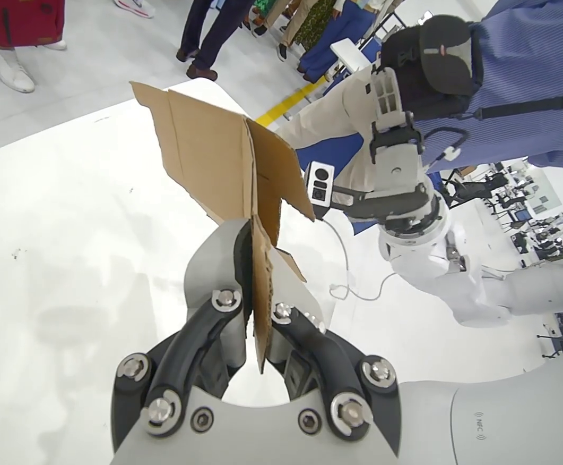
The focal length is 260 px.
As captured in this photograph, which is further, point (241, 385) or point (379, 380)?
point (241, 385)

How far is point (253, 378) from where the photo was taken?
374mm

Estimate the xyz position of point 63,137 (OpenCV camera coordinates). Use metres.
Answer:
(-0.333, -0.148, 0.349)

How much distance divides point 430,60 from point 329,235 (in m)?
0.49

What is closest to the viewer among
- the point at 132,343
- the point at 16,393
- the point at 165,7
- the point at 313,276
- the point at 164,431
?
the point at 164,431

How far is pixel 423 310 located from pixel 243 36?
3267 millimetres

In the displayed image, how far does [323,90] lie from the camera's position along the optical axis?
3343mm

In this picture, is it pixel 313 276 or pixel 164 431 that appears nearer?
pixel 164 431

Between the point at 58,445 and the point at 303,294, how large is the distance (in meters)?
0.32

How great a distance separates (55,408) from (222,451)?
1.017 feet

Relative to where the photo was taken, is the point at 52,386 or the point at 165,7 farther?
the point at 165,7

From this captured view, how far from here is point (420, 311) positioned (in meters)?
2.33

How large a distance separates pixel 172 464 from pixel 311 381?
41mm

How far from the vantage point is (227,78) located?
2.08 m

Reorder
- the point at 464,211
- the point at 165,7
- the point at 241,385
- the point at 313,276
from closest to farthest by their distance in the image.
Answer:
the point at 241,385 → the point at 313,276 → the point at 165,7 → the point at 464,211

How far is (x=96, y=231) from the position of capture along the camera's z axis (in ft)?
1.06

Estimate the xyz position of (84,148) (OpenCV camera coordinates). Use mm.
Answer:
(-309, -134, 365)

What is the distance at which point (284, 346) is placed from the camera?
81mm

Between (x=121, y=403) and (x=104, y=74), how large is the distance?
182.1cm

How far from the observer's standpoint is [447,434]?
36.9cm

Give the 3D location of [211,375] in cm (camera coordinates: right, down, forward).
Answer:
(-2.3, 4.6, 7.8)

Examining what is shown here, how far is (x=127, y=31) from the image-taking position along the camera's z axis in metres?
1.59

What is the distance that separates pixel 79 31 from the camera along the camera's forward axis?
132.6 cm
